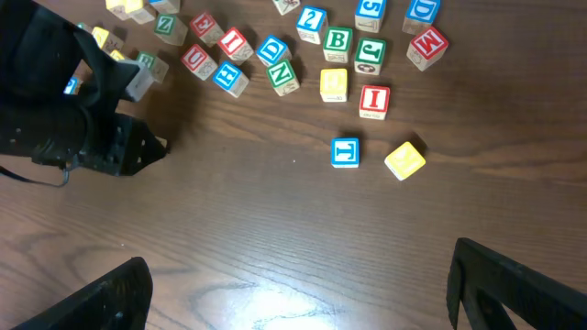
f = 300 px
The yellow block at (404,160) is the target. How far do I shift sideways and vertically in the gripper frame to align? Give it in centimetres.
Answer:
right 12.1 cm and down 5.8 cm
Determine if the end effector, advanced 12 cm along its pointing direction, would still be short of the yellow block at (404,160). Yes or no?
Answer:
yes
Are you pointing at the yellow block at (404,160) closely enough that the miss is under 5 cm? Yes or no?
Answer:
no
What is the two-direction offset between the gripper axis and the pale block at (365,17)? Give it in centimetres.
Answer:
right 8.5 cm and up 8.3 cm
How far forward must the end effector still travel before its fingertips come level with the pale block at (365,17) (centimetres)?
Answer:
31.5 cm
